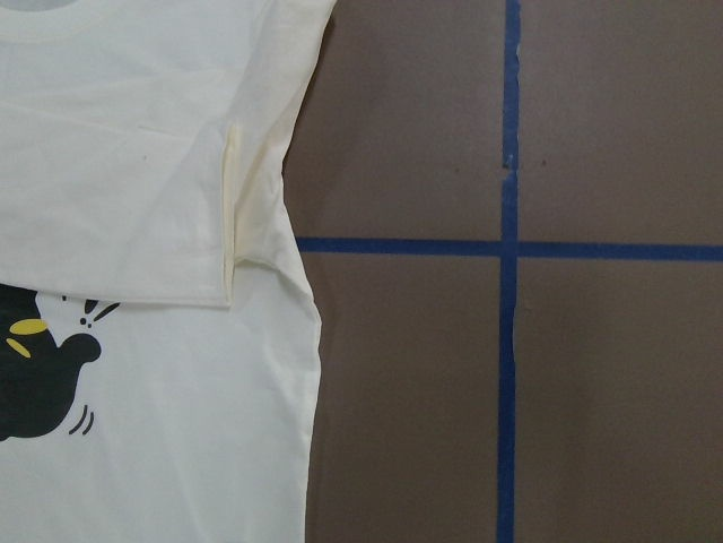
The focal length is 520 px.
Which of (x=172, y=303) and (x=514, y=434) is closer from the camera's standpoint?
(x=514, y=434)

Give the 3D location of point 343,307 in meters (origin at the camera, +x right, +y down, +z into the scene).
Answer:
(-0.012, 0.024, 0.335)

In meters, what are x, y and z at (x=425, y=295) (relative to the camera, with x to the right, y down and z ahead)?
(0.039, 0.016, 0.329)

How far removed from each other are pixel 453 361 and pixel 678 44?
0.247 metres

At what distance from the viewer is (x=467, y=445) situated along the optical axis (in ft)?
1.022

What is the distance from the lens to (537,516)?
0.300m

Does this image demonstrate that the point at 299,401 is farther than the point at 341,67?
No

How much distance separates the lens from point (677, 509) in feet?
0.954

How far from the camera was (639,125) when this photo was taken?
0.327 m

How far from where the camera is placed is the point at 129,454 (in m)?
0.337

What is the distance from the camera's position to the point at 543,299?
1.046ft

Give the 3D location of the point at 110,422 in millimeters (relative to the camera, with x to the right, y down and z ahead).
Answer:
(-165, 100, 341)

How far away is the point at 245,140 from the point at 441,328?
17.8cm

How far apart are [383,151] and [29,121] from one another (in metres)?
0.269

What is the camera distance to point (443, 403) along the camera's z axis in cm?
31.7

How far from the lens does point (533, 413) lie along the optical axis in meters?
0.309

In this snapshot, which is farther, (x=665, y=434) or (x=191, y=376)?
(x=191, y=376)

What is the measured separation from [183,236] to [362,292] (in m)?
0.129

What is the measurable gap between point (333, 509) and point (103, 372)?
17.6 cm

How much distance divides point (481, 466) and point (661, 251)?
0.550 ft

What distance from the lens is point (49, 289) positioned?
1.184 feet
